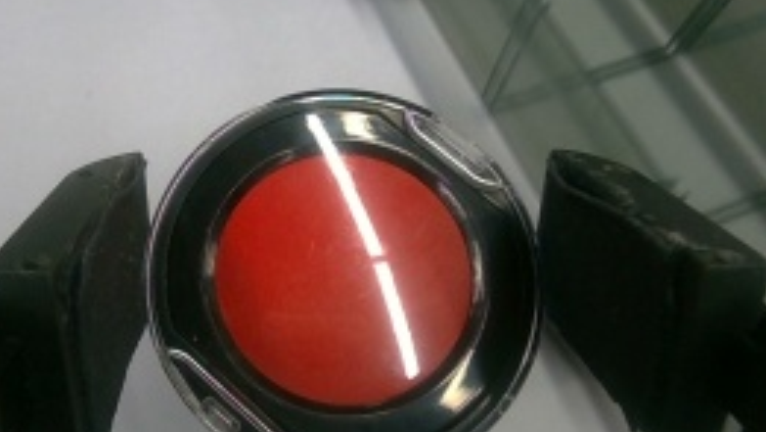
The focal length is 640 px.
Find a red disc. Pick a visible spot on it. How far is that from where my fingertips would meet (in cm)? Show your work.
Where the fingertips would meet: pixel (348, 248), depth ≈ 11.2 cm
Red disc: pixel (344, 263), depth ≈ 9.1 cm
Forward = object depth − fingertip depth = 9.1 − 11.2 = -2.1 cm
Right of the fingertips ≈ -0.2 cm
Down from the fingertips ≈ 0.1 cm
Total distance = √(forward² + right² + down²) = √((-2.1)² + (-0.2)² + 0.1²) = 2.1 cm
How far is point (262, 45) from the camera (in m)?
0.179
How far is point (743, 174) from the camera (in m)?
0.163
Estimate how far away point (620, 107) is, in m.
0.172
